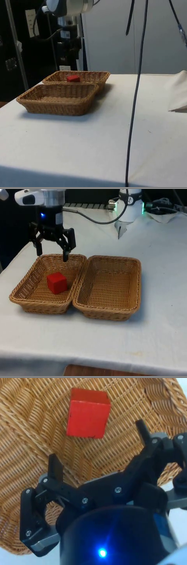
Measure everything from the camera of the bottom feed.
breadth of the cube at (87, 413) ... 5 cm
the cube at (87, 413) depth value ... 30 cm
